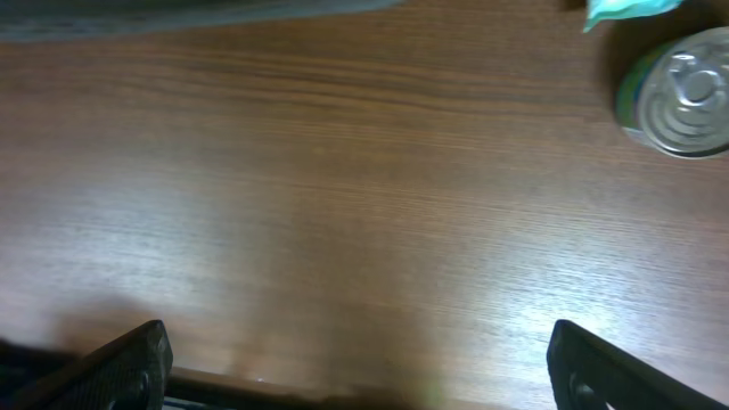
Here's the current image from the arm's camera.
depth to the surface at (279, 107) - 301 mm
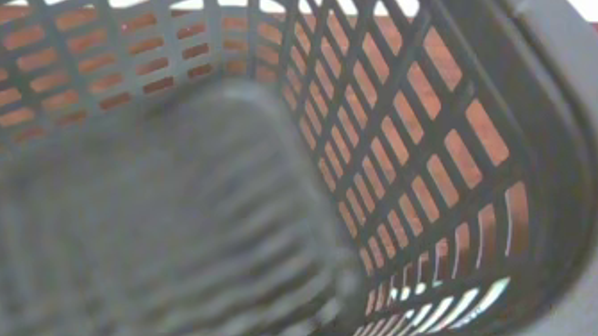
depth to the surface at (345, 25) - 319 mm
